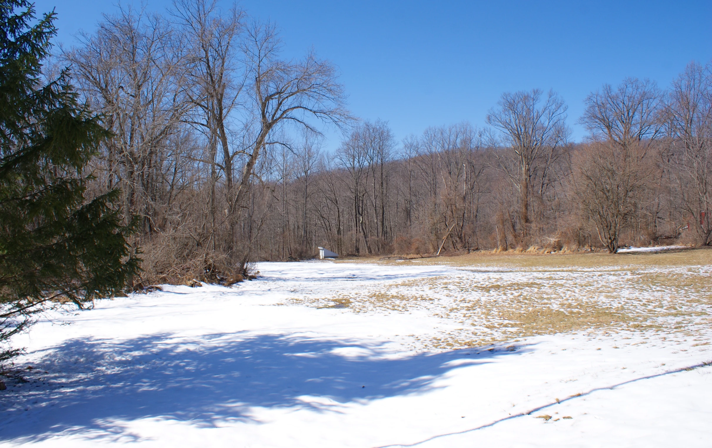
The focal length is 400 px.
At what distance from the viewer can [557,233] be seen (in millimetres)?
29625

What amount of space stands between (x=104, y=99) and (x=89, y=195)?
523 centimetres

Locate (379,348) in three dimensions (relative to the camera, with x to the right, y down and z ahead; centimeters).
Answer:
(40, 210, 675)

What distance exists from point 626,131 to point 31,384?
43660mm

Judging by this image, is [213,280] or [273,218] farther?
[273,218]

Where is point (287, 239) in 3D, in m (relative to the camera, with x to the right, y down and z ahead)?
(-7.26, 1.67, 42.00)

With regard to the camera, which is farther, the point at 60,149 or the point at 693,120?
the point at 693,120

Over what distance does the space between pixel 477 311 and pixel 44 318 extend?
9.12m

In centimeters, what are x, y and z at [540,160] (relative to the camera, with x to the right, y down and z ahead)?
(2098, -722, 4534)

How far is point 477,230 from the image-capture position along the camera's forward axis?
1602 inches

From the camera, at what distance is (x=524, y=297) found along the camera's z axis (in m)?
11.0

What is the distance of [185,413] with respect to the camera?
4.26 meters

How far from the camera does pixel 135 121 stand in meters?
13.3

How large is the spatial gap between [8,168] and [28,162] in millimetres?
189

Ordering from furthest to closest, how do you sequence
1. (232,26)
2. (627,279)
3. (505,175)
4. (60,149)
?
(505,175)
(232,26)
(627,279)
(60,149)

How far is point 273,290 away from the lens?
1403cm

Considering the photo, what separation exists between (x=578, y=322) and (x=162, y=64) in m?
16.8

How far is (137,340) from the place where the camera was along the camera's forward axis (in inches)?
275

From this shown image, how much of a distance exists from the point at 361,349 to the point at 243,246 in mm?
11384

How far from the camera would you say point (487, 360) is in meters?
5.59

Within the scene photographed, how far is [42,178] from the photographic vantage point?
4.54 metres

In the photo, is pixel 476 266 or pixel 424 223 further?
pixel 424 223

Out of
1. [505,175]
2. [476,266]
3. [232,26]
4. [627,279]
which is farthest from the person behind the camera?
[505,175]
